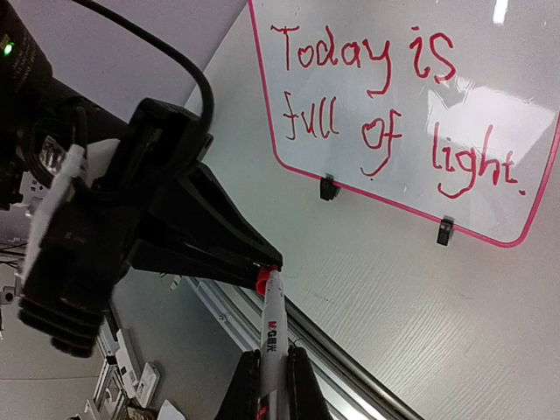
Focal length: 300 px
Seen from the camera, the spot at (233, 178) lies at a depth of 55.0 cm.
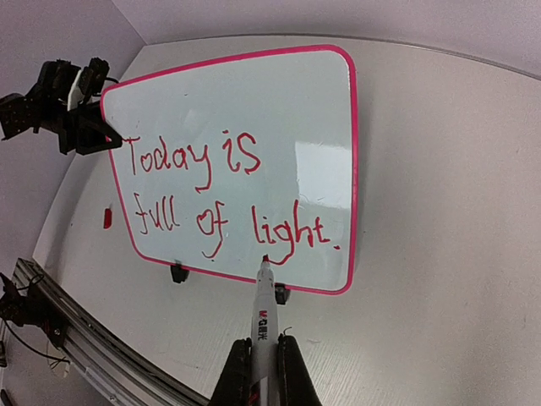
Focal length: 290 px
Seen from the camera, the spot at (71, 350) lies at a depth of 45.0 cm.
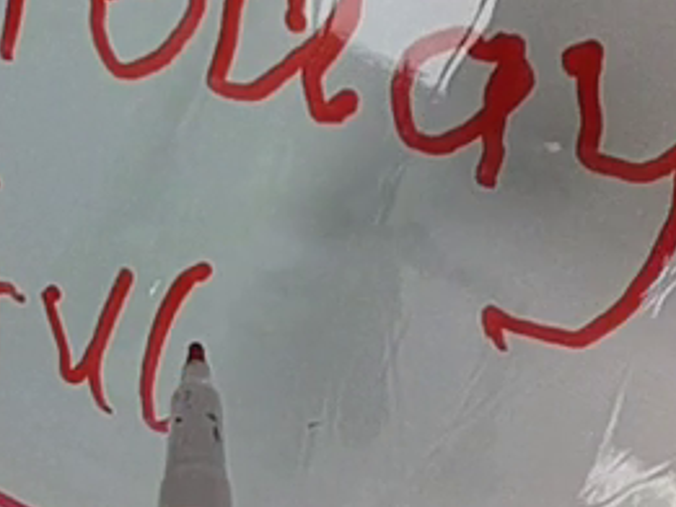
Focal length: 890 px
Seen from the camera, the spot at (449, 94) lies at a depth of 15.2 cm.
